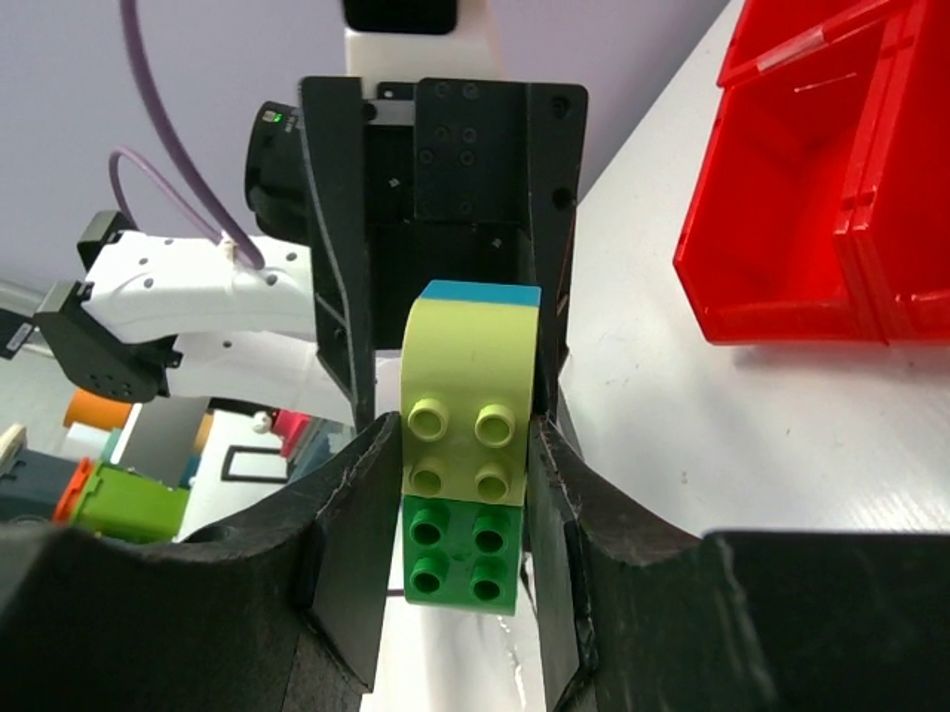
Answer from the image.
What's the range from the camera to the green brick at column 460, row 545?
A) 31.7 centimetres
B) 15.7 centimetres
B
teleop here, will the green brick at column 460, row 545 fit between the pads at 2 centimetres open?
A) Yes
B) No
B
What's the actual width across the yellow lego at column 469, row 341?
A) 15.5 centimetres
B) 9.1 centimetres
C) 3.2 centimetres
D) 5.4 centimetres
C
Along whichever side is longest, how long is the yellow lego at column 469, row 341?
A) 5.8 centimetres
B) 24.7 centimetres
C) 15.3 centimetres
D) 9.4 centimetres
A
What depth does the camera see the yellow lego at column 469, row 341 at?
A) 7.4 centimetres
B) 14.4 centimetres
B
